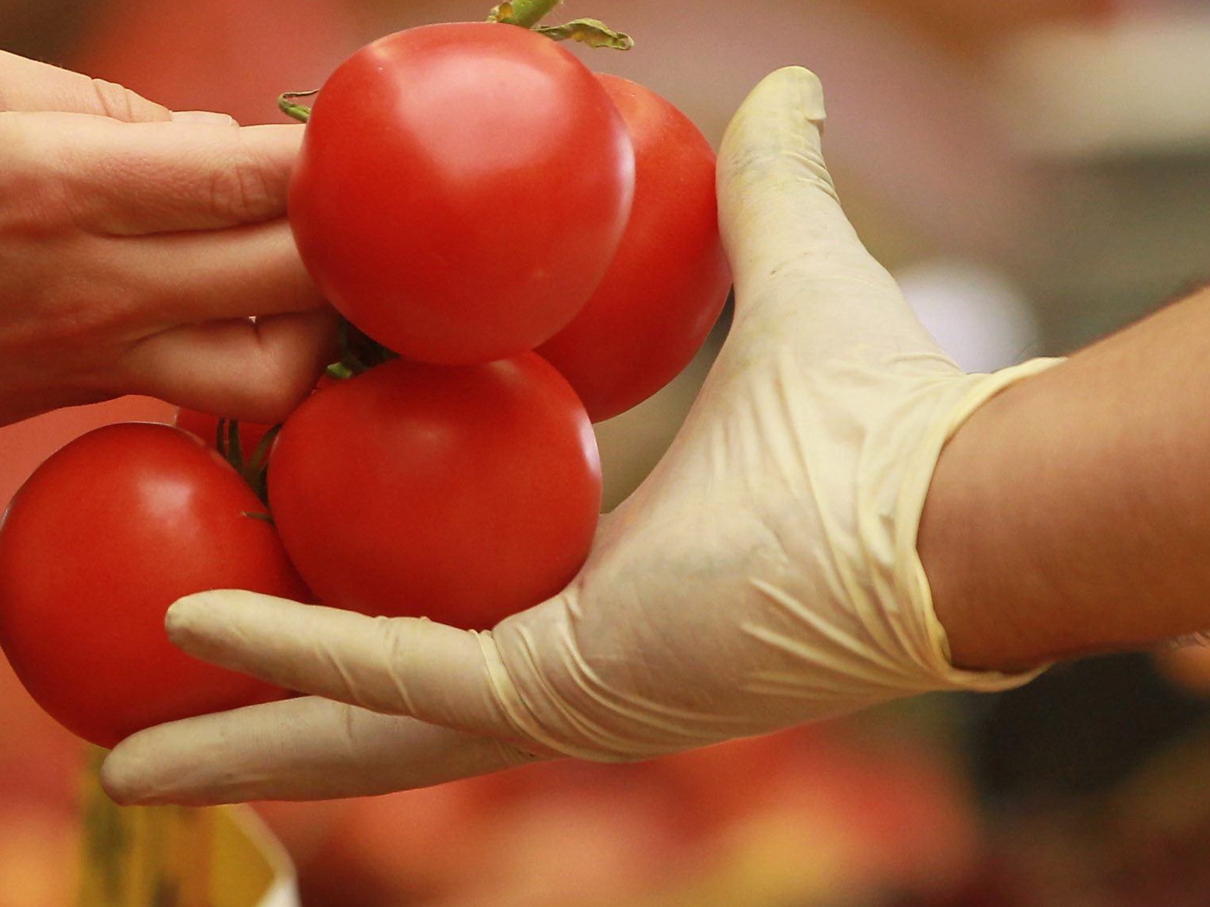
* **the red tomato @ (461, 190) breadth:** 0.064 meters
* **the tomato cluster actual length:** 0.171 meters
